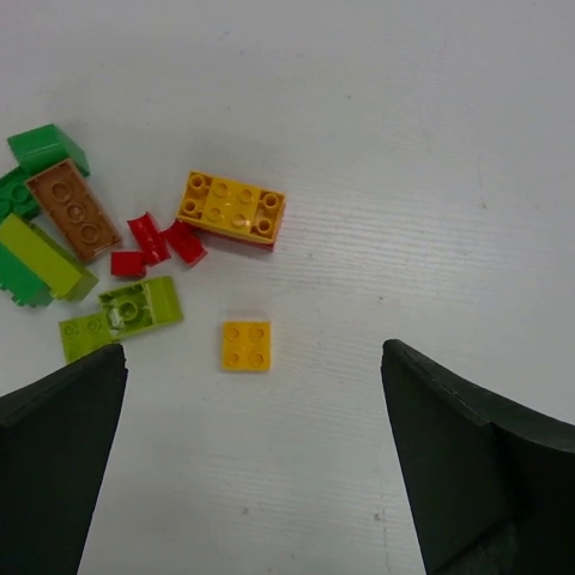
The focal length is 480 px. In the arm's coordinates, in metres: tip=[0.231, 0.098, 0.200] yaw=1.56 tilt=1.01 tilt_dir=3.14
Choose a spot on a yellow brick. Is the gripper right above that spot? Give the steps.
Yellow brick: pixel (244, 338)
Spot straight below the gripper: (266, 354)
Gap right in the image ≈ -0.014 m
Gap up in the image ≈ 0.011 m
Image right, in the arm's axes = (cos(yaw), sin(yaw)) = (cos(1.56), sin(1.56)) = (0.011, 1.000)
Image up, in the arm's axes = (-sin(yaw), cos(yaw)) = (-1.000, 0.011)
Move = gap right × image right + gap up × image up = -0.014 × (0.011, 1.000) + 0.011 × (-1.000, 0.011) = (-0.011, -0.014) m
New position = tip + move = (0.231, 0.098) + (-0.011, -0.014) = (0.220, 0.084) m
Distance to move = √((-0.011)² + (-0.014)²) = 0.018 m
Lined up (within 0.02 m)? 0.018 < 0.02, so yes
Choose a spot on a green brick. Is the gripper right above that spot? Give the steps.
Green brick: pixel (44, 146)
Spot straight below the gripper: (266, 354)
Gap right in the image ≈ -0.137 m
Gap up in the image ≈ 0.131 m
Image right, in the arm's axes = (cos(yaw), sin(yaw)) = (cos(1.56), sin(1.56)) = (0.011, 1.000)
Image up, in the arm's axes = (-sin(yaw), cos(yaw)) = (-1.000, 0.011)
Move = gap right × image right + gap up × image up = -0.137 × (0.011, 1.000) + 0.131 × (-1.000, 0.011) = (-0.133, -0.136) m
New position = tip + move = (0.231, 0.098) + (-0.133, -0.136) = (0.098, -0.038) m
Distance to move = √((-0.133)² + (-0.136)²) = 0.190 m
Lined up (within 0.02 m)? 0.190 ≥ 0.02, so no
